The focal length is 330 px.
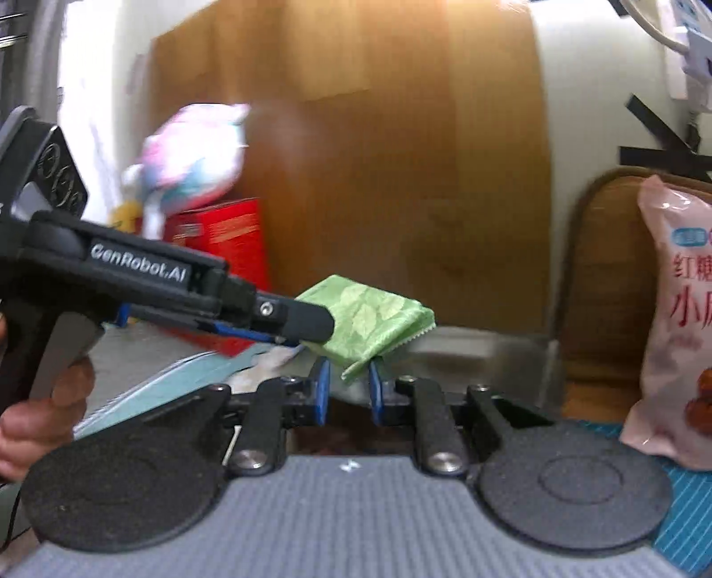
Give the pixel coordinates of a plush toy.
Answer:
[192, 151]

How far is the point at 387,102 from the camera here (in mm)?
293

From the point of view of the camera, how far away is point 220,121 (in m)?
0.35

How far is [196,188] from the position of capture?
35.3 centimetres

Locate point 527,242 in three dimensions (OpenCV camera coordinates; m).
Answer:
(0.171, -0.039, 0.275)

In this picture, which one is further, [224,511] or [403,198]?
[403,198]

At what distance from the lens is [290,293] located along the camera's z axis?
1.522 ft

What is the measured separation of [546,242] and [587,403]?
0.16m

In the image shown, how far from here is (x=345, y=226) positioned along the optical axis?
0.38m

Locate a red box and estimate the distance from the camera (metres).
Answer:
(223,240), 0.387 metres

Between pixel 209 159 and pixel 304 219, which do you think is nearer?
pixel 209 159

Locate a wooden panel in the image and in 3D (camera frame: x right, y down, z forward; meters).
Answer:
[378,156], at (0.035, -0.130, 0.320)

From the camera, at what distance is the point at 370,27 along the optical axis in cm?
27.3

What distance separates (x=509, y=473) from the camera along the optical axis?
0.05 meters

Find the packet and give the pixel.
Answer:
[370, 320]

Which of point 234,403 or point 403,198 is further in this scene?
point 403,198

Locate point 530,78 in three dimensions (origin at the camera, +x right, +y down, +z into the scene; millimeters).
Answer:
(162, -179, 213)

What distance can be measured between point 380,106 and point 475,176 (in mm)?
118

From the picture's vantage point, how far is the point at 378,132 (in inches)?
12.20

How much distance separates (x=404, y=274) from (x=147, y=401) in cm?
32.9

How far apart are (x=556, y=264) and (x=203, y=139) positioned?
1.325 ft
